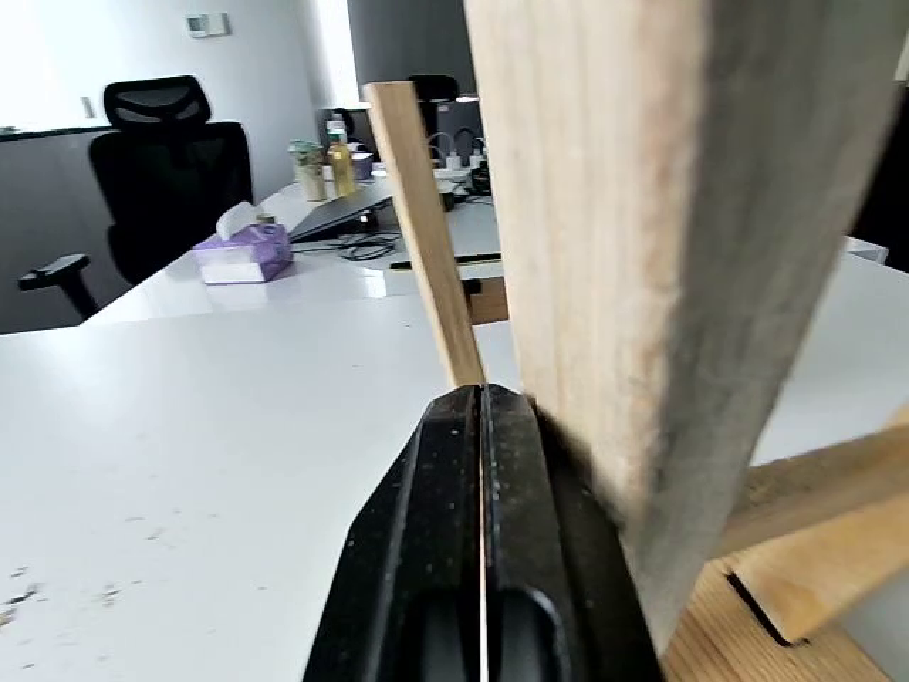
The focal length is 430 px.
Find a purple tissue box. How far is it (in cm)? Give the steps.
Position in the image: (253, 255)
Endpoints: (237, 231), (251, 282)
Size in pixels = √((251 − 237)² + (282 − 231)²) = 53 px
Actual size ≈ 7.7 cm
Distance = focal length × actual size ÷ size in pixels = 430 × 7.7 ÷ 53 = 62.5 cm
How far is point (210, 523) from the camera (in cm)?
27.2
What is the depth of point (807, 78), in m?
0.04
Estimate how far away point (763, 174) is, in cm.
4.1
